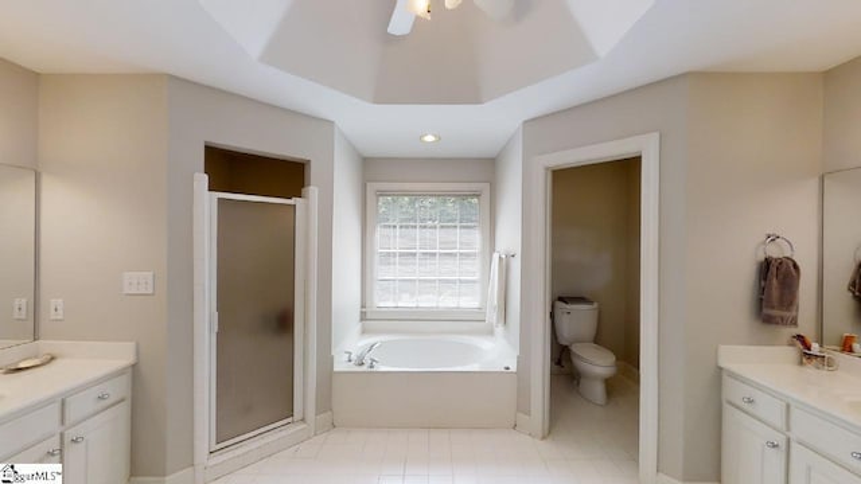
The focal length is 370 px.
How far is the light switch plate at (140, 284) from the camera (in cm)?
208.0
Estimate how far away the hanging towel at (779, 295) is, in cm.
194.6
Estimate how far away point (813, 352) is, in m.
1.95
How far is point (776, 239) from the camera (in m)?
2.03
